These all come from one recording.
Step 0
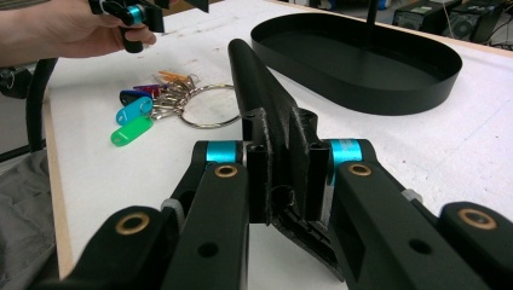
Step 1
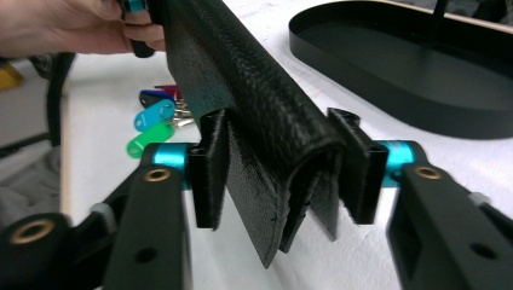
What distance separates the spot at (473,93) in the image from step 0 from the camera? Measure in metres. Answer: Close to 0.282 meters.
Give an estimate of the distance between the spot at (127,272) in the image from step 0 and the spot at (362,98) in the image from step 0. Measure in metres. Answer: My estimate is 0.264 meters.
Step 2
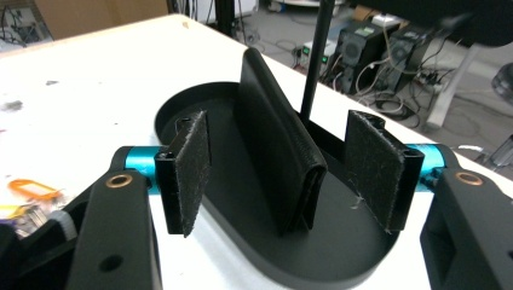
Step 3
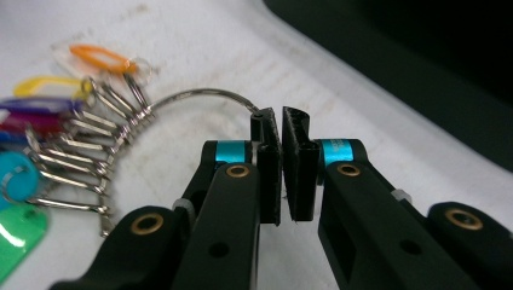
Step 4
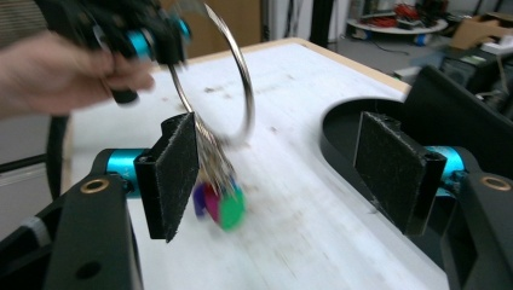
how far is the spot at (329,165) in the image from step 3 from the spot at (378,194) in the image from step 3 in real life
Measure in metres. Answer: Just about 0.016 meters.
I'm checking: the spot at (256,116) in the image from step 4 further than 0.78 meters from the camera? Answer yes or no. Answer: No.
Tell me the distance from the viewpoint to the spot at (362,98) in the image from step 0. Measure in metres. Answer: It's about 0.265 meters away.
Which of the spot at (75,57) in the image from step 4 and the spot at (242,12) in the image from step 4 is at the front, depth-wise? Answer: The spot at (75,57) in the image from step 4 is in front.
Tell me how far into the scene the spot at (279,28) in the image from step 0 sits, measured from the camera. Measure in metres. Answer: Somewhere near 0.461 meters.
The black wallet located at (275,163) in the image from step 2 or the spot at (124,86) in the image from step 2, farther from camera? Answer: I think the spot at (124,86) in the image from step 2.
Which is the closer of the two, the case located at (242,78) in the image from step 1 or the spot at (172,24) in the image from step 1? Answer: the case located at (242,78) in the image from step 1
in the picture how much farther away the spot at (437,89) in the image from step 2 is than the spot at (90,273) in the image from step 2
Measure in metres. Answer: 1.576 meters farther.
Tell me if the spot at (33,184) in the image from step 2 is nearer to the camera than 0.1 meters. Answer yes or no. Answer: No.
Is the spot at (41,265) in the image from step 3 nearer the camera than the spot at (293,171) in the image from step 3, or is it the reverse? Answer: The spot at (293,171) in the image from step 3 is nearer.
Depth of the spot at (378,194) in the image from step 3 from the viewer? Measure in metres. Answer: I'd say 0.063 meters.
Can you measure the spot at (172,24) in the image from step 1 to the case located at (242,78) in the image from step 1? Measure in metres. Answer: Close to 0.113 meters.
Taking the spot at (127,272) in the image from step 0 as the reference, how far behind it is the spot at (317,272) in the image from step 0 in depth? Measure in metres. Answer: About 0.114 meters.
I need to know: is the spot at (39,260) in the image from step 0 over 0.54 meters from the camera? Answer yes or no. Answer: No.
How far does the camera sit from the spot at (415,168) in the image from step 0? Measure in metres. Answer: About 0.212 meters.
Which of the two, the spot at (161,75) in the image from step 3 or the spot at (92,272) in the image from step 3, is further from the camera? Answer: I think the spot at (161,75) in the image from step 3.
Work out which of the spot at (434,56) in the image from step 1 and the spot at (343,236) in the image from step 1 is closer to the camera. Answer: That would be the spot at (343,236) in the image from step 1.
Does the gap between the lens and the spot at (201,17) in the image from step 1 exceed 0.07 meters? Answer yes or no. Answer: Yes.
